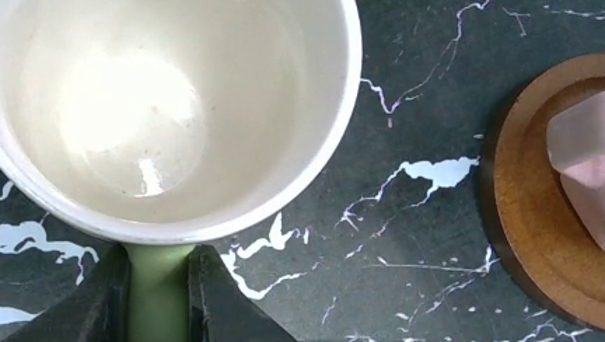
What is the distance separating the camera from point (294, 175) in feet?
0.407

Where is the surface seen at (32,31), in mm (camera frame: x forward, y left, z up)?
(131, 61, 32)

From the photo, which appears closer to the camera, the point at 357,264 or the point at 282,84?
the point at 282,84

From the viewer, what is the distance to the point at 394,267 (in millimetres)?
238

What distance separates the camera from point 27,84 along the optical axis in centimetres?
13.1

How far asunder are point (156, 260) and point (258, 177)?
29mm

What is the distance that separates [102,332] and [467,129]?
19.8 centimetres

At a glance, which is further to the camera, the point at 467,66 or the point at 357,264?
the point at 467,66

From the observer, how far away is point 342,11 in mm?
129

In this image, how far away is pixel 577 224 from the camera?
25.2 centimetres

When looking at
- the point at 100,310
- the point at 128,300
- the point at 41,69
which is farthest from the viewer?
the point at 41,69

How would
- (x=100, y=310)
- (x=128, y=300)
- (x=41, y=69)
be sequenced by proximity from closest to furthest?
(x=100, y=310) → (x=128, y=300) → (x=41, y=69)

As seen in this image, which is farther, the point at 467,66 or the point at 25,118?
the point at 467,66

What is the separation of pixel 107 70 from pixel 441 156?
0.141 metres

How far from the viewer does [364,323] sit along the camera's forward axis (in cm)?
23.1

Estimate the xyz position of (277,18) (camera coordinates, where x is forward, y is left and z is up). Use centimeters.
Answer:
(14.4, 0.6, 3.6)

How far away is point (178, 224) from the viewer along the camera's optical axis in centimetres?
11.6

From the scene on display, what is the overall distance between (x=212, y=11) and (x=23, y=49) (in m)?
0.050

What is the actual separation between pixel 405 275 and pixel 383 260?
0.010m

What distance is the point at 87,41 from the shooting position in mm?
152

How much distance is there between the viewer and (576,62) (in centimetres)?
26.2

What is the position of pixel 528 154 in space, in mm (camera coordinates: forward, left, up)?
(252, -85, 6)

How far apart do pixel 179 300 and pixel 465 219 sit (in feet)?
0.496
